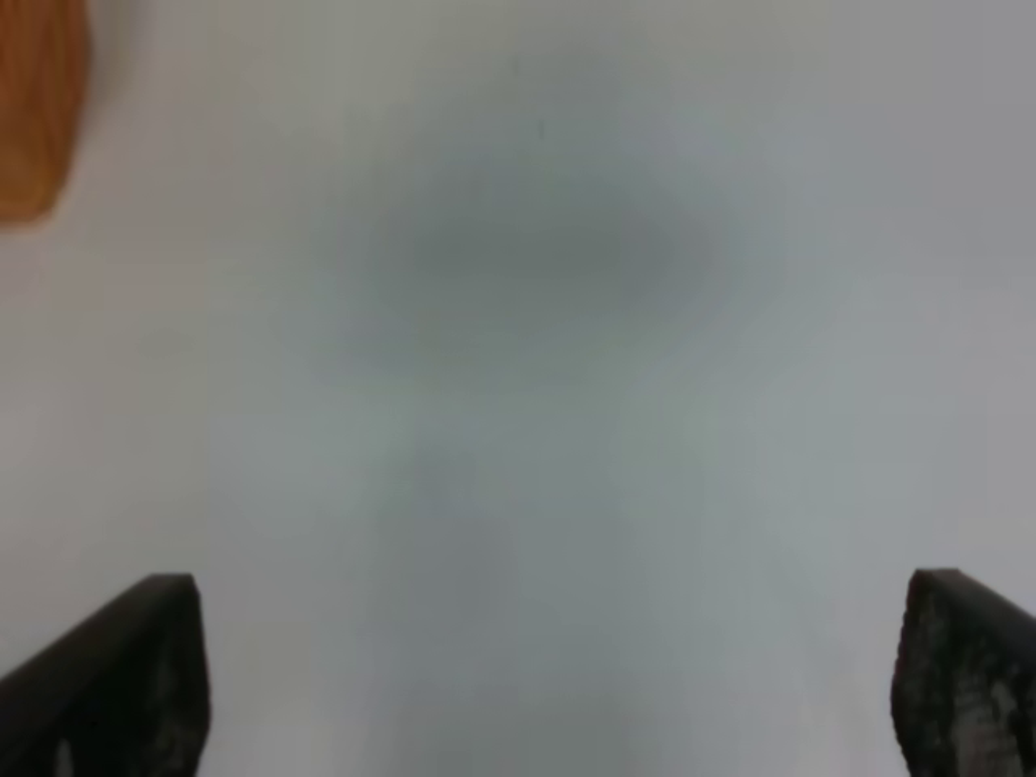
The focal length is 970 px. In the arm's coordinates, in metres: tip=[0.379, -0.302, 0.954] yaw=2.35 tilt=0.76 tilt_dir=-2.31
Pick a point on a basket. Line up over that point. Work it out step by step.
Basket: pixel (36, 114)
Spot straight below the gripper: (558, 724)
Offset right in the picture ~ -0.209 m
Offset up in the picture ~ 0.237 m
Picture right, in the arm's axes = (cos(yaw), sin(yaw)) = (cos(2.35), sin(2.35)) = (-0.703, 0.711)
Picture up, in the arm's axes = (-sin(yaw), cos(yaw)) = (-0.711, -0.703)
Move = offset right * picture right + offset up * picture up = -0.209 * (-0.703, 0.711) + 0.237 * (-0.711, -0.703) = (-0.022, -0.315) m
New position = tip + move = (0.379, -0.302) + (-0.022, -0.315) = (0.357, -0.617) m
Length of the move = sqrt((-0.022)**2 + (-0.315)**2) = 0.316 m
Lined up before the move (within 0.02 m)? 0.316 >= 0.02, so no
